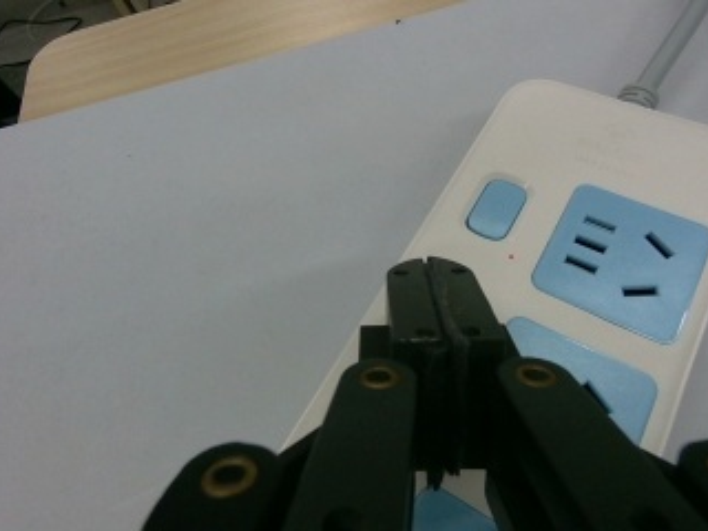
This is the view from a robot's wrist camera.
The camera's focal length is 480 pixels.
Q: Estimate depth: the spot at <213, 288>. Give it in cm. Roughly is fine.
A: 16 cm
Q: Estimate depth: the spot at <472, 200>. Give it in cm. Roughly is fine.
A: 13 cm
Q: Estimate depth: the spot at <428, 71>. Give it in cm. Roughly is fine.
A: 19 cm
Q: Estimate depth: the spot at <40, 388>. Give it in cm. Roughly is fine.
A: 16 cm
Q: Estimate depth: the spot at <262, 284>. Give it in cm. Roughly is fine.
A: 16 cm
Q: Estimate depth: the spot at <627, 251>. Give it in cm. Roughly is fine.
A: 11 cm
